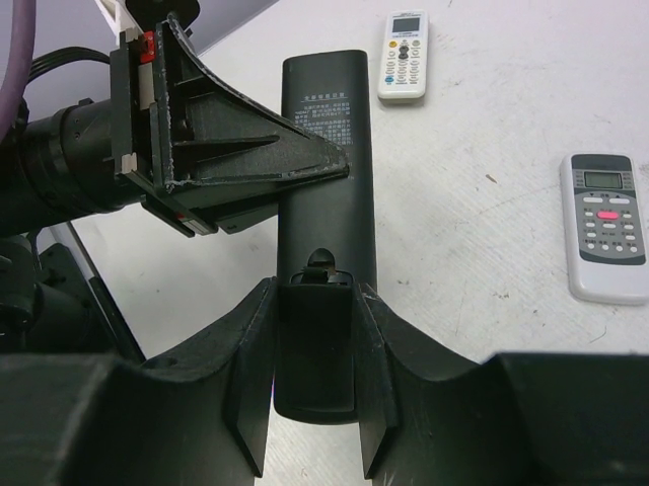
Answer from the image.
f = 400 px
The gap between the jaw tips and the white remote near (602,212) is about 0.285 m.
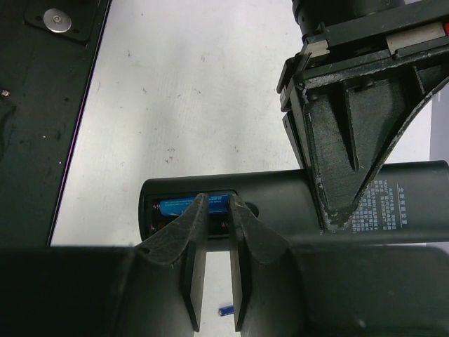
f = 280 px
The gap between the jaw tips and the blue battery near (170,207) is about 0.029 m.
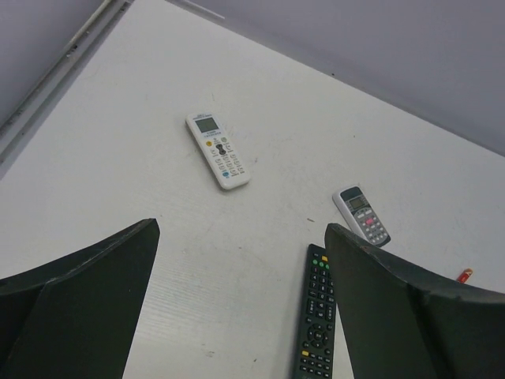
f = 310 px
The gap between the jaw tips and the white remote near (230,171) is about 0.291 m.
